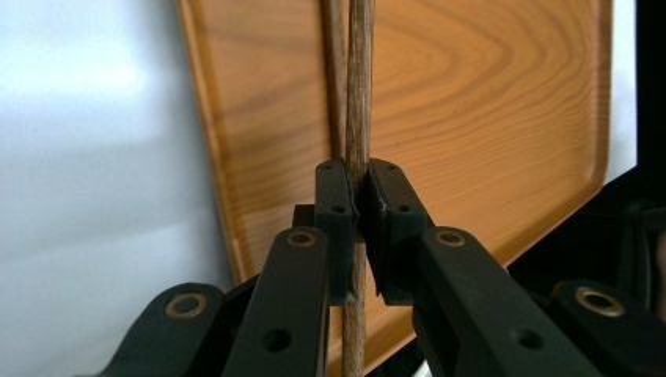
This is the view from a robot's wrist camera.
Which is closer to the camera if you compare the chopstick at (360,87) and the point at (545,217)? The chopstick at (360,87).
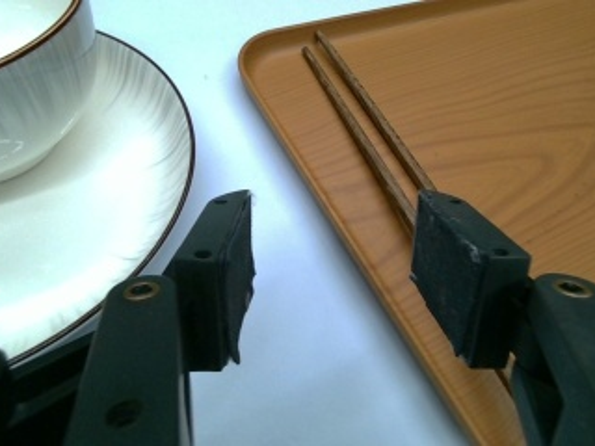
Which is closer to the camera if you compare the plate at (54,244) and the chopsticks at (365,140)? The plate.
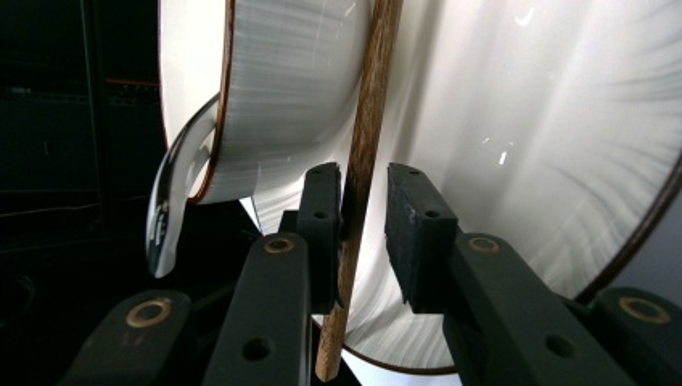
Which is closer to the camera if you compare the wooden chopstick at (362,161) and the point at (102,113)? The wooden chopstick at (362,161).
